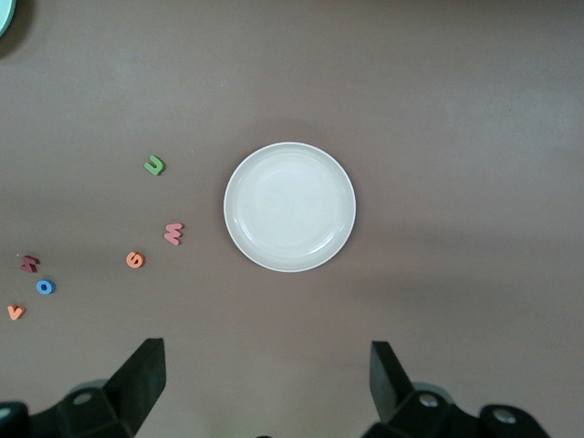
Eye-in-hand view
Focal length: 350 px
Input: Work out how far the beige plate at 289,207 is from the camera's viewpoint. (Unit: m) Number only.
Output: 0.550
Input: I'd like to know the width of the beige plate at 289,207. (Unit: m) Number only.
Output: 0.199
